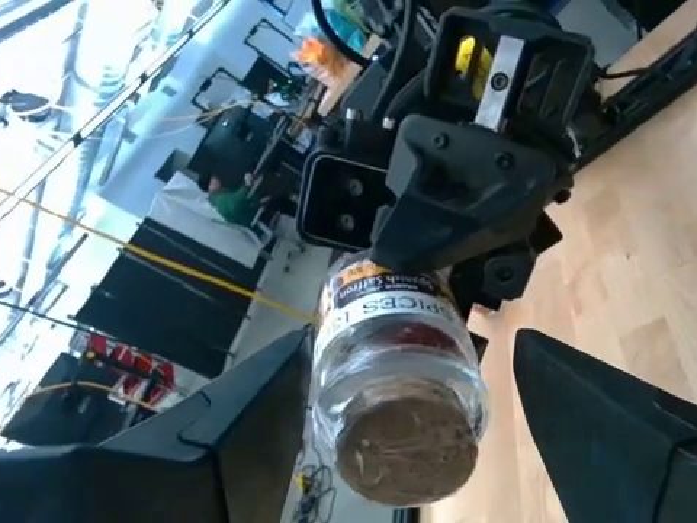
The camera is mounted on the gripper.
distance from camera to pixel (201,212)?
4.88 m
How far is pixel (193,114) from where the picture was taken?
5.08 m
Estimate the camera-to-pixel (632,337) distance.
0.44 m
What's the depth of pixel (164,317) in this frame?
4.36 m
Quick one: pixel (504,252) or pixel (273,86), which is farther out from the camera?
Pixel (273,86)
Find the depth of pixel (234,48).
5.17 m
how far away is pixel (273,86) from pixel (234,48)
0.67 m
